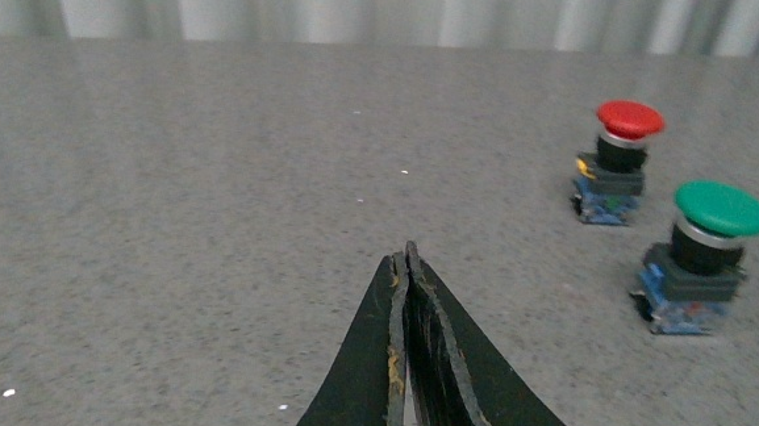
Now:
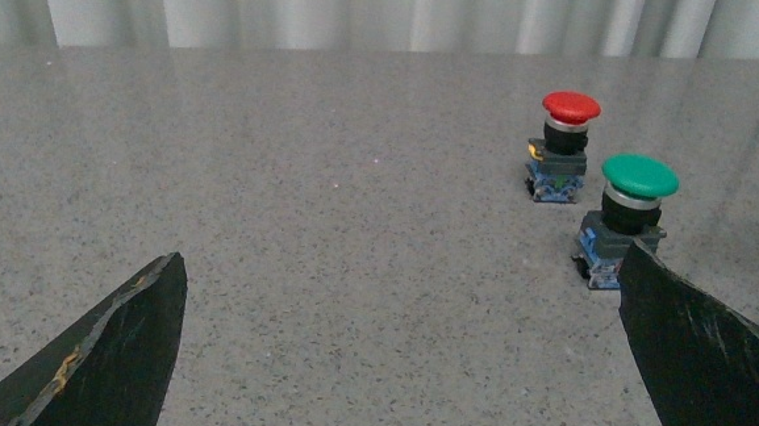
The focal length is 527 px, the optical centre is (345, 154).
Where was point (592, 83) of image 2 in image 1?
[638, 84]
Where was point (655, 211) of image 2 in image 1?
[737, 250]
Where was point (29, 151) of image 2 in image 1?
[32, 154]
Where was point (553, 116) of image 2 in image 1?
[608, 129]
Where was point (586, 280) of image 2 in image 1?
[647, 322]
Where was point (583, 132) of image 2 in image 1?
[641, 148]
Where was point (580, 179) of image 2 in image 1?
[635, 199]
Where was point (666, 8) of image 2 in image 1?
[720, 2]
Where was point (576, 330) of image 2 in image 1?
[640, 386]
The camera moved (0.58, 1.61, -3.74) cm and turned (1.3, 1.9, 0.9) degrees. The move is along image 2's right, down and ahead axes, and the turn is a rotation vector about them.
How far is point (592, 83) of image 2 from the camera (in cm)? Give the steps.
Same point in image 1: (638, 84)
Lens distortion: small
With the camera's turn undone = (638, 84) rotated by (-1.3, -1.9, -0.9) degrees = (614, 93)
Shift in x = 614 - 592 = 22 px
Pixels from centre = 614 - 345 = 269 px
Depth = (focal length * move right - pixels from centre * move ahead) / shift = (527 * 0.58 - 269 * (-3.74)) / 22 = (305.66 - (-1006.06)) / 22 = 1311.72 / 22 = 59.6 cm
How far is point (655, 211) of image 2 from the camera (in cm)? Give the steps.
Same point in image 1: (737, 250)
Lens distortion: small
With the camera's turn undone = (737, 250) rotated by (-1.3, -1.9, -0.9) degrees = (714, 254)
Shift in x = 714 - 655 = 59 px
Pixels from centre = 714 - 345 = 369 px
Depth = (focal length * move right - pixels from centre * move ahead) / shift = (527 * 0.58 - 369 * (-3.74)) / 59 = (305.66 - (-1380.06)) / 59 = 1685.72 / 59 = 28.6 cm
